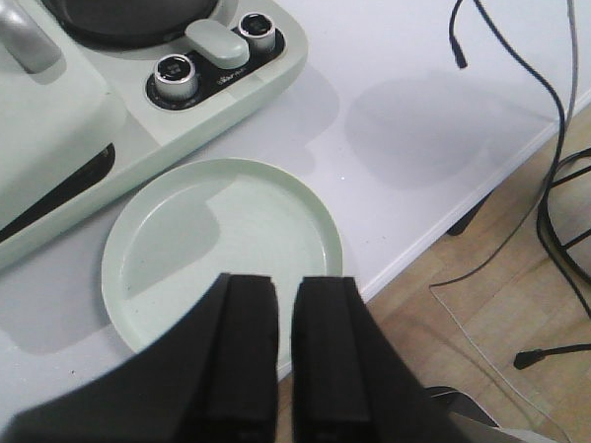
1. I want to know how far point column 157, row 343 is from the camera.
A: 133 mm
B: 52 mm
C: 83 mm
C
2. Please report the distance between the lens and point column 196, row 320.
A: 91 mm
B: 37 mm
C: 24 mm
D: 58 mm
A
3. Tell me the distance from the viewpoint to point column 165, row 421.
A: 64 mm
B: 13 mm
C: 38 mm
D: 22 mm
A
